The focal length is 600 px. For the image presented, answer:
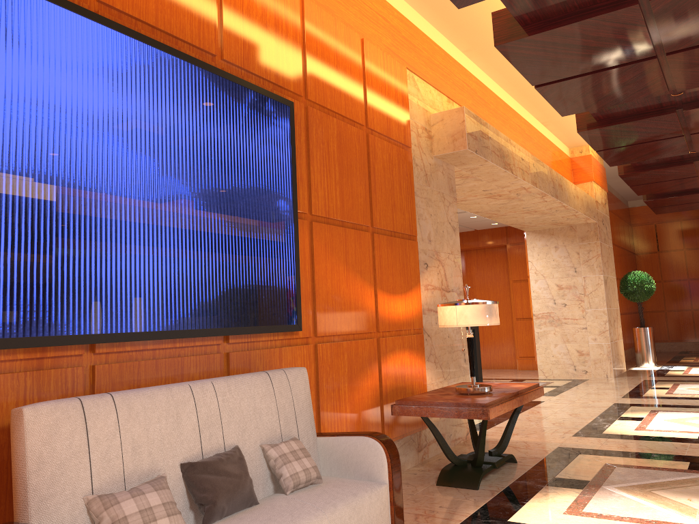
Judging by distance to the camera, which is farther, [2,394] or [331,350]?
[331,350]

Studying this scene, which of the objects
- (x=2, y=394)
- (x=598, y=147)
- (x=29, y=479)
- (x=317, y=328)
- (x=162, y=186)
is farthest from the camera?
(x=598, y=147)

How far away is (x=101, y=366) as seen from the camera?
8.45 ft

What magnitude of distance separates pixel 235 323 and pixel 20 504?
4.49ft

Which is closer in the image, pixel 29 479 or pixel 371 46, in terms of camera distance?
pixel 29 479

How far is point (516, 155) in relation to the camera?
7048 mm

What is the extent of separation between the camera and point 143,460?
234 cm

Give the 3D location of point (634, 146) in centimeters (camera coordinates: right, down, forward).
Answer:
(374, -120, 794)

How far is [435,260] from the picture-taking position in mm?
5672

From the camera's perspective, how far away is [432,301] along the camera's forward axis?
18.1 ft

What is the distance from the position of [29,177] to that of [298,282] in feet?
5.64

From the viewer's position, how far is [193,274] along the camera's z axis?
3.00m

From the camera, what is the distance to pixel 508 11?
4763 mm

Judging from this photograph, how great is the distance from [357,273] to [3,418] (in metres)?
2.58

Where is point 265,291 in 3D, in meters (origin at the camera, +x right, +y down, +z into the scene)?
(-0.48, 0.31, 3.44)

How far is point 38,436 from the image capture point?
2061mm

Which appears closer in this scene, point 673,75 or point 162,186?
point 162,186

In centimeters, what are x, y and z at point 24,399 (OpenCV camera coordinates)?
(-123, 61, 229)

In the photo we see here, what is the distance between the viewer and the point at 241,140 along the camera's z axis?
342cm

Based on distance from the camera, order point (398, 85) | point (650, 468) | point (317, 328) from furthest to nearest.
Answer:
point (398, 85) > point (650, 468) > point (317, 328)

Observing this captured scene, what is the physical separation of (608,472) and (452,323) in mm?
1575

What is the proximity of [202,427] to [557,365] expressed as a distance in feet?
31.5

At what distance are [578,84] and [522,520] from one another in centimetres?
396
